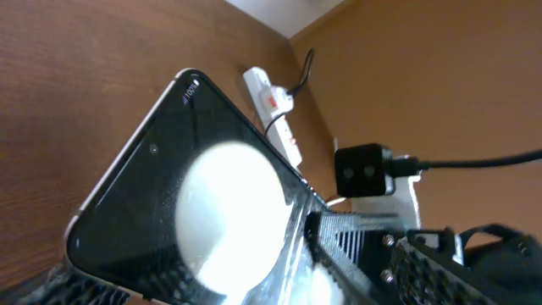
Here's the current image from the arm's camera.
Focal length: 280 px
[INFO] L/R of the phone w.r.t. gripper: Left
